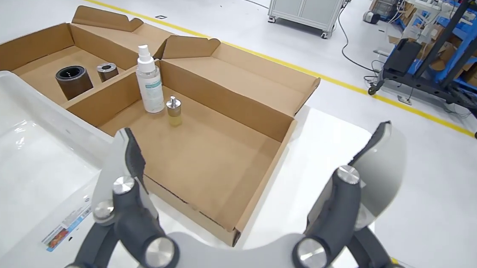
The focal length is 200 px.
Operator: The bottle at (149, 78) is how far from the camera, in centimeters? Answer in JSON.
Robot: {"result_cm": 36.3}
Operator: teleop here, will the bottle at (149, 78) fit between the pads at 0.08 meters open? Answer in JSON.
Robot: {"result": true}
